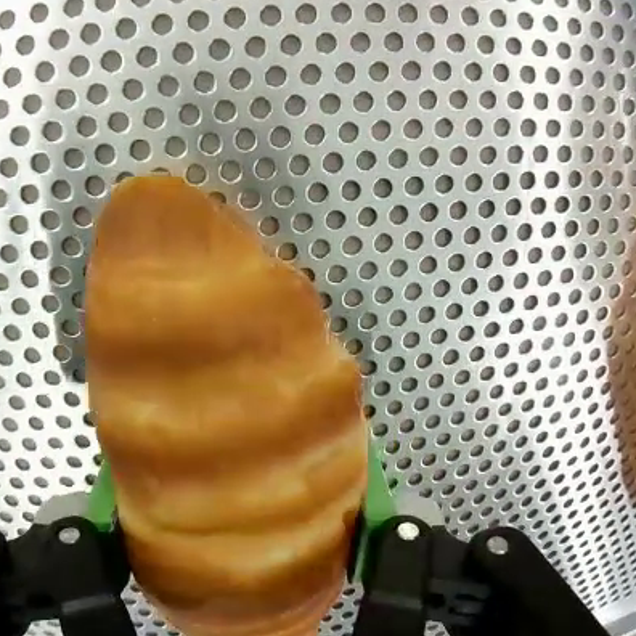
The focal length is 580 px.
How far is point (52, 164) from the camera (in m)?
0.129
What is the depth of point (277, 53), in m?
0.124
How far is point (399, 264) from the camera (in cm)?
14.5
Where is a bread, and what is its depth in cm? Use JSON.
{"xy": [227, 391], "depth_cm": 10.1}
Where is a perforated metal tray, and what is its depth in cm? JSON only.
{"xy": [469, 106], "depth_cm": 13.1}
